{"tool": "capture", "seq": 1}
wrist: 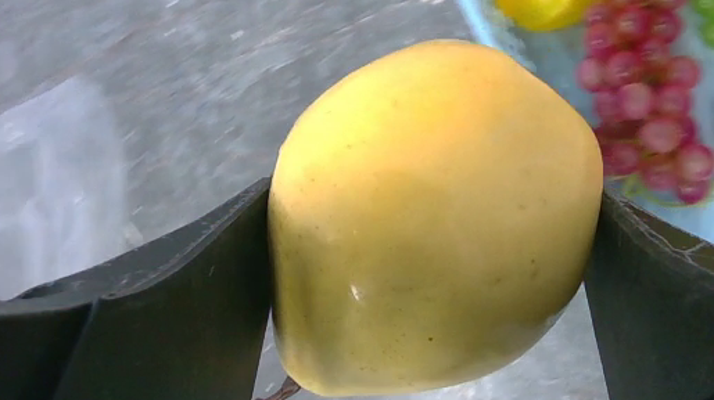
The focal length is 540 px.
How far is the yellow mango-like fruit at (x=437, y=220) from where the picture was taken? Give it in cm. Around 10.2 cm
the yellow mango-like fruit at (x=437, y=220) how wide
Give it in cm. Around 7.2 cm
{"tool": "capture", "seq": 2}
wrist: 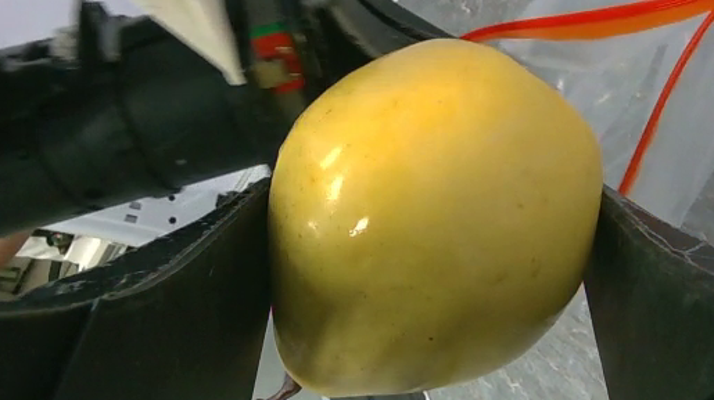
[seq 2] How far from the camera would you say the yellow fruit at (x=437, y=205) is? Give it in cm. Around 10.3 cm
